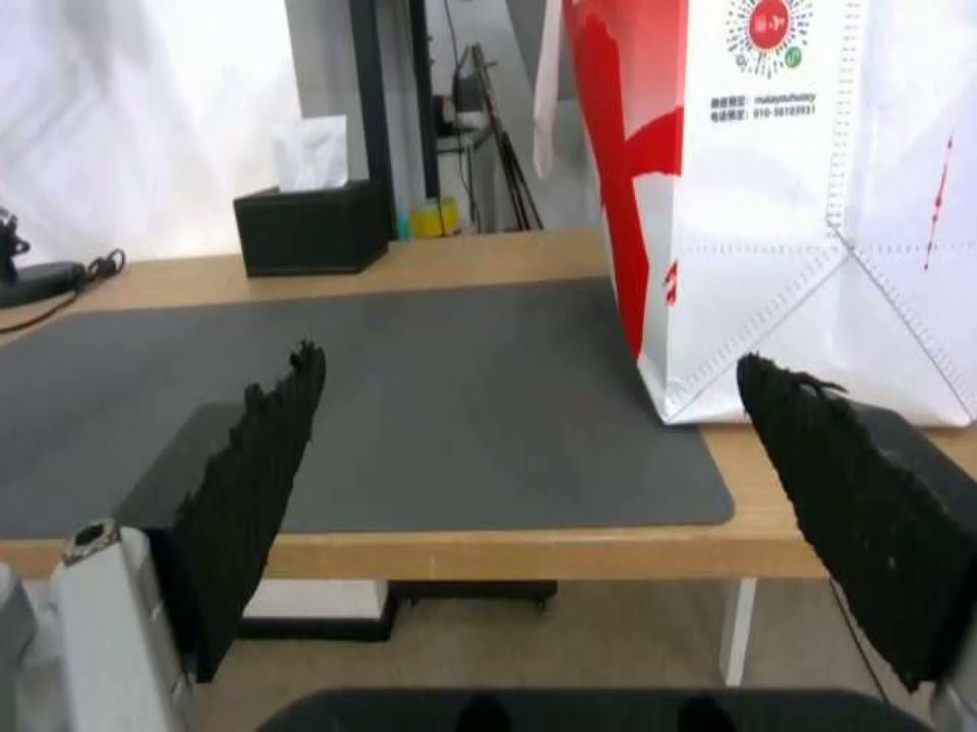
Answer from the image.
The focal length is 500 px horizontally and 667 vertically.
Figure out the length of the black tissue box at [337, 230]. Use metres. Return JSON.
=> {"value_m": 0.238}
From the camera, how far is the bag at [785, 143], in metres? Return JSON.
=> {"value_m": 0.301}
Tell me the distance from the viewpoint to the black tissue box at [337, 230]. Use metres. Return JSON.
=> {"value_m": 0.750}
